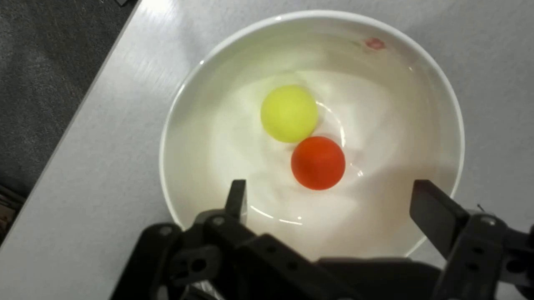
### Relative to the red ball at <318, 163>, how far left/right, up/down and forward/back is the white bowl at <396, 121>, using the camera's directions?
5.2 cm right; 2.9 cm up; 0.6 cm back.

### With the gripper camera view in mind, would the red ball be wider than 2 cm? Yes or no?
Yes.

